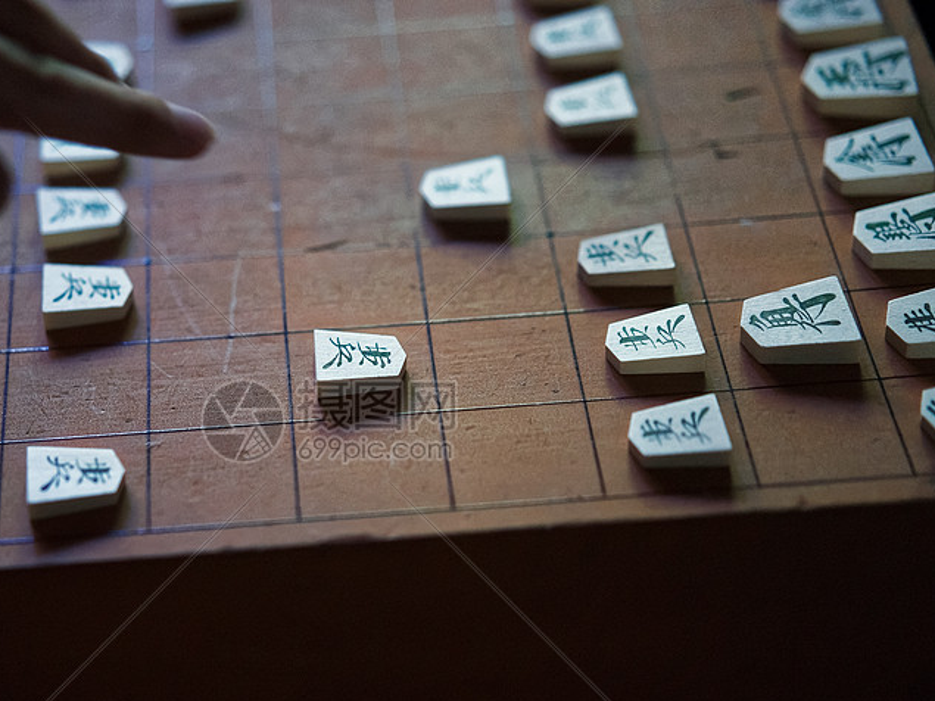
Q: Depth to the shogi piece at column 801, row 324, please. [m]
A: roughly 0.373 metres
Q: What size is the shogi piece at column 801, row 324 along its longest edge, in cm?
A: roughly 2.9 centimetres
